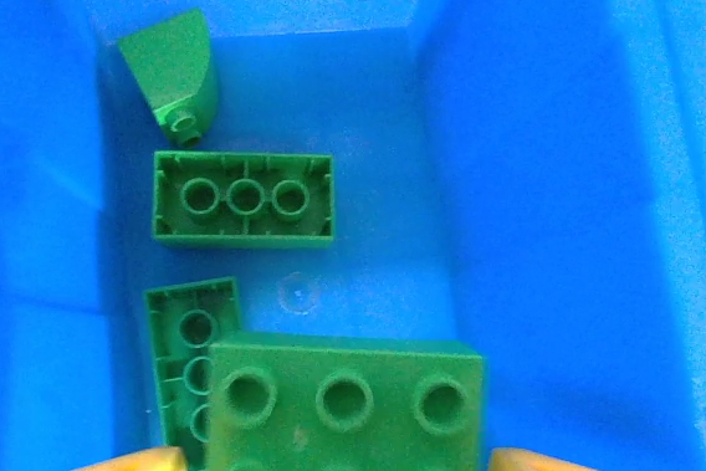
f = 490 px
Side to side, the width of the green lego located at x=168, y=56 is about 28 mm.
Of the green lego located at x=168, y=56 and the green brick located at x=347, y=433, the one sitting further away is the green lego.
